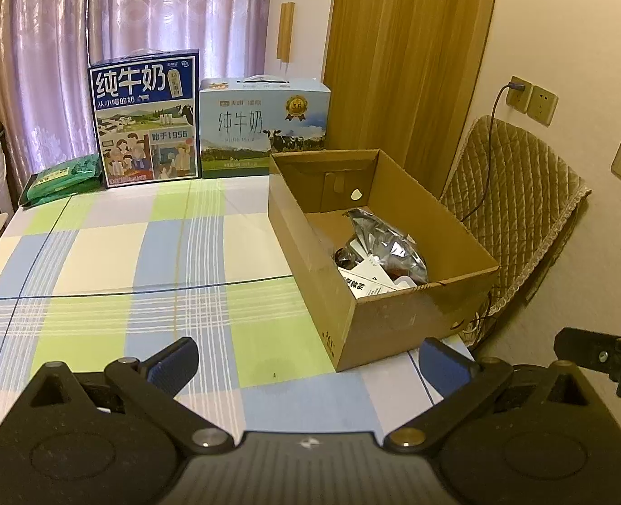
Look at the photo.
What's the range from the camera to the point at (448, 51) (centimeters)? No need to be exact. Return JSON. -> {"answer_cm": 79}
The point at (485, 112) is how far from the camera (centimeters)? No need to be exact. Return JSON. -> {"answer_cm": 88}
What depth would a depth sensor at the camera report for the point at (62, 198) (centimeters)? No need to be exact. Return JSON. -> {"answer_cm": 61}
